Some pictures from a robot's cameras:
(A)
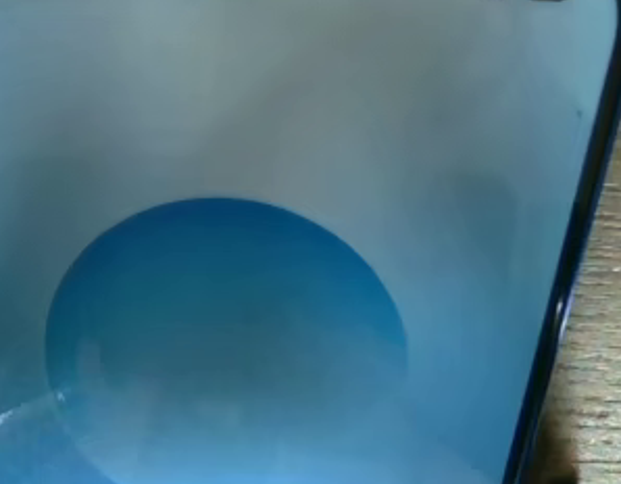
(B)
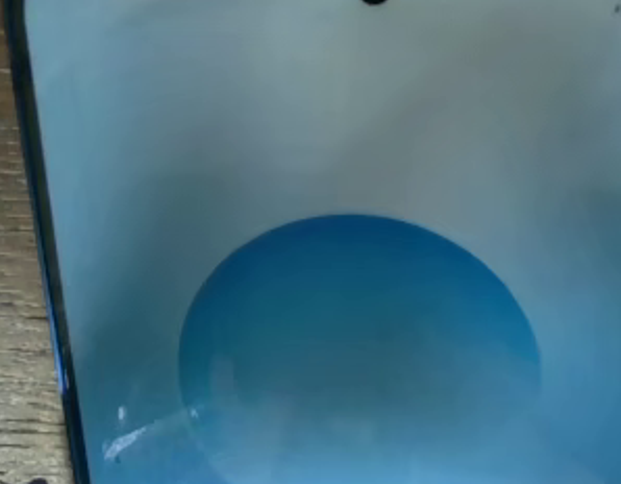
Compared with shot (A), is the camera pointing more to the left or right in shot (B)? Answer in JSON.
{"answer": "left"}
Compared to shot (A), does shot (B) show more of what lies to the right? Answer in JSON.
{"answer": "no"}
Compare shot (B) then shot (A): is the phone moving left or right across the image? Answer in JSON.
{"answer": "left"}
